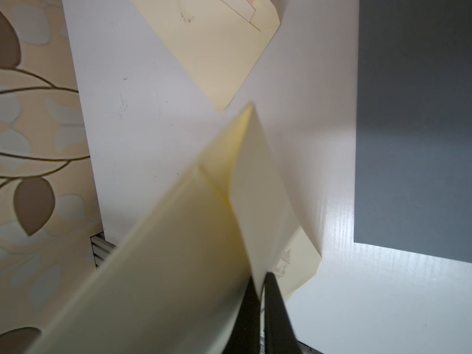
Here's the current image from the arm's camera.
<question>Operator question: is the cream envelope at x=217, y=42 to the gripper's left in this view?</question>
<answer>Yes</answer>
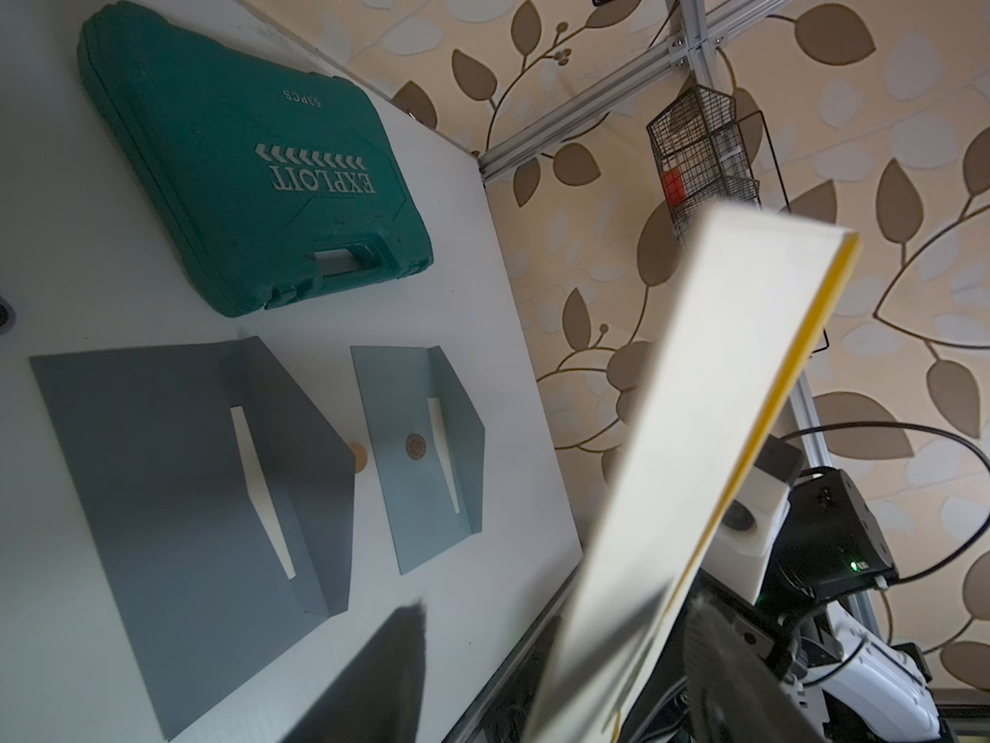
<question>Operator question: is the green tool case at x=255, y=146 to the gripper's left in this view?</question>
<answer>Yes</answer>
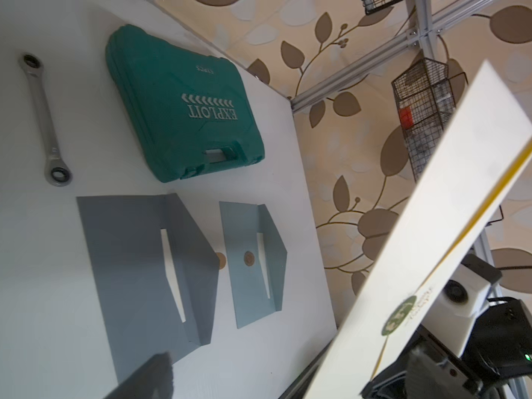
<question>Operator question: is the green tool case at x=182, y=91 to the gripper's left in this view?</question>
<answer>Yes</answer>
